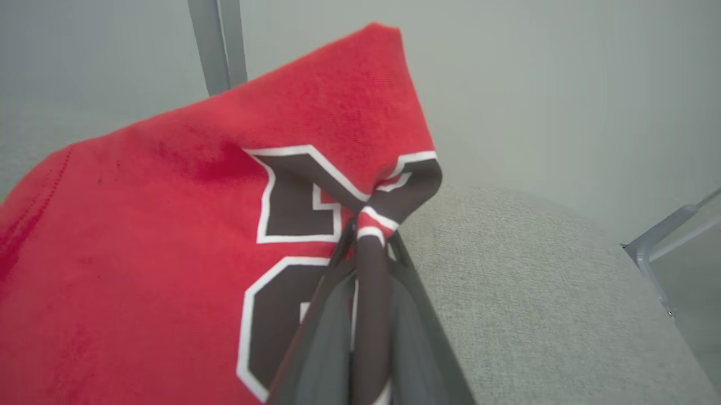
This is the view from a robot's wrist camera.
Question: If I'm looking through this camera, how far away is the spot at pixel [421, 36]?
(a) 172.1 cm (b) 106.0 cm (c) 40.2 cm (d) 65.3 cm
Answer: c

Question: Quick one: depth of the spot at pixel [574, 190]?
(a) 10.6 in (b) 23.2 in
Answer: b

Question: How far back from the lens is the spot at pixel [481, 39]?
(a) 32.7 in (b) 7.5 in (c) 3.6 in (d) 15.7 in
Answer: d

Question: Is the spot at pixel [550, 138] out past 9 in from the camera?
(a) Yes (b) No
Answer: a

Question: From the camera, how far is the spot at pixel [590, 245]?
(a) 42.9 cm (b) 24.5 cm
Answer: b

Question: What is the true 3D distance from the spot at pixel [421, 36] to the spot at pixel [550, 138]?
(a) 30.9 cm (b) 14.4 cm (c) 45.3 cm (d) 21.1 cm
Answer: a

